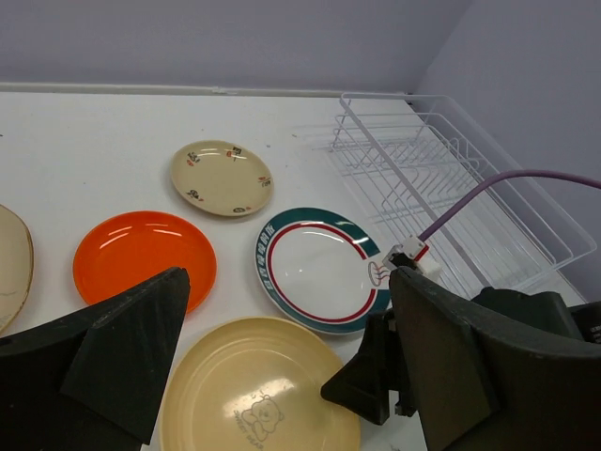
**The tan plate seen at (218, 176), relative to the gripper: left side or right side? Format: JSON**
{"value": "left"}

**Looking down the gripper's axis, how far ahead of the tips is the orange-red plate seen at (134, 244), in millimeters? Format: JSON**
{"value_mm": 177}

**How far forward must the end effector still travel before its fingertips come level with the tan plate seen at (218, 176), in millimeters? Format: JSON**
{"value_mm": 327}

**From the tips of the fingers, how far is it to the cream patterned plate seen at (15, 239), in millimeters? Format: JSON**
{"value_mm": 363}

